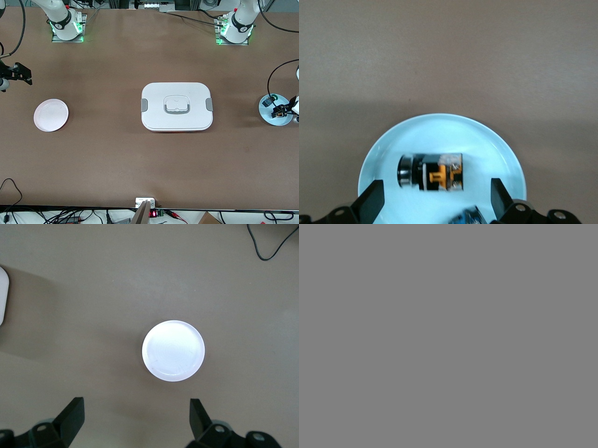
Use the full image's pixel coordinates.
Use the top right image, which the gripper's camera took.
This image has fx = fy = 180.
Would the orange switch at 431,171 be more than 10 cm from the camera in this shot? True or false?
true
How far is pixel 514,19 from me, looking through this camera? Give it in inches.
~7.8 in
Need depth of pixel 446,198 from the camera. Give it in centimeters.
~21.7 cm
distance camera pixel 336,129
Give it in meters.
~0.218 m
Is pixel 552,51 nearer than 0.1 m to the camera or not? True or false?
false
